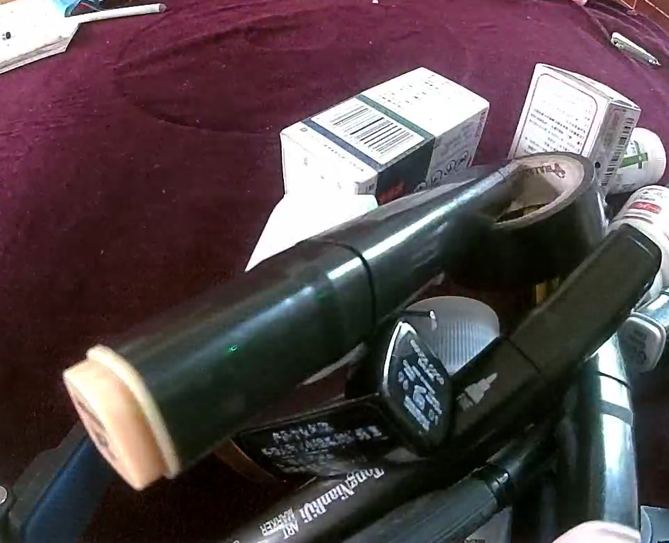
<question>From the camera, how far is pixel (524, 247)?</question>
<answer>about 9.6 cm</answer>
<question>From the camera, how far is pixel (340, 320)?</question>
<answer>about 6.5 cm</answer>
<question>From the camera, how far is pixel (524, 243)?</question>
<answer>about 9.6 cm</answer>
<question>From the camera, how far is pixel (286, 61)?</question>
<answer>about 22.4 cm</answer>
